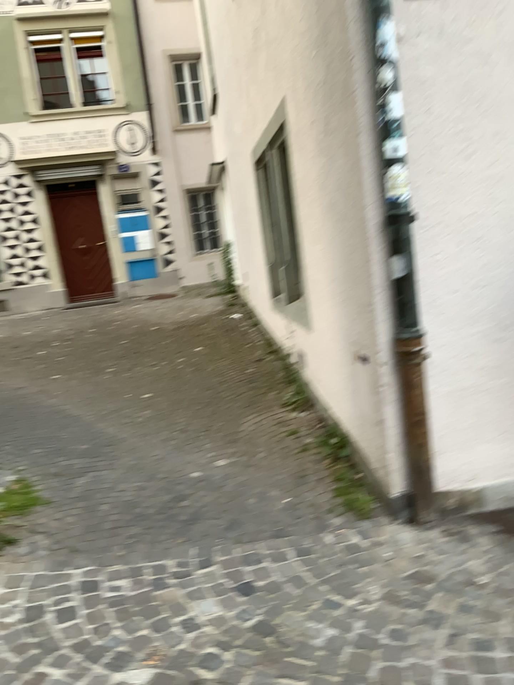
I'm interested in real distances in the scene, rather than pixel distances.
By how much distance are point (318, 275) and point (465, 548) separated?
1946 mm

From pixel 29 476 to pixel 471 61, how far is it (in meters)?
3.34

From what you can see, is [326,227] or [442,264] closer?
[442,264]

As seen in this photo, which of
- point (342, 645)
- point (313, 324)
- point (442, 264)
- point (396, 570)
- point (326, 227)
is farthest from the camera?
point (313, 324)

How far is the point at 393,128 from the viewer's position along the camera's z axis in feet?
8.09

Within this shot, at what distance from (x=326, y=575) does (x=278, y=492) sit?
0.83m

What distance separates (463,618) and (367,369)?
1.26m

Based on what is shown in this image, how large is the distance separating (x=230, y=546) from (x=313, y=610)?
0.59 m

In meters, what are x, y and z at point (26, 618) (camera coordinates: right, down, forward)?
(-0.89, 1.07, 2.21)

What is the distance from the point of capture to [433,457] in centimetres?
282

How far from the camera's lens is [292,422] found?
424 cm

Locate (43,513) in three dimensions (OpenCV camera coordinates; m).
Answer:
(-1.14, 0.92, 3.05)

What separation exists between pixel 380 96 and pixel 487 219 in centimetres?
75

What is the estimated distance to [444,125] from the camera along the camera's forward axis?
2.58 m

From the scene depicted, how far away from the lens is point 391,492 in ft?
9.37

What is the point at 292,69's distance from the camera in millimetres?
3721

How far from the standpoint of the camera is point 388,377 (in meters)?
2.71

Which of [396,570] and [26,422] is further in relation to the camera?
[26,422]

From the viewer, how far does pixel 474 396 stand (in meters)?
2.77

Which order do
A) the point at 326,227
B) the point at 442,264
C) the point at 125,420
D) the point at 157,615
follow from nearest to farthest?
the point at 157,615
the point at 442,264
the point at 326,227
the point at 125,420

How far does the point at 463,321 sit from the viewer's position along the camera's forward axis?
2717mm

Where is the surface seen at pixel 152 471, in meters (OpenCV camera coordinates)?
(-0.66, 0.82, 3.61)

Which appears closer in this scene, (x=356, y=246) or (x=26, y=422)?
(x=356, y=246)
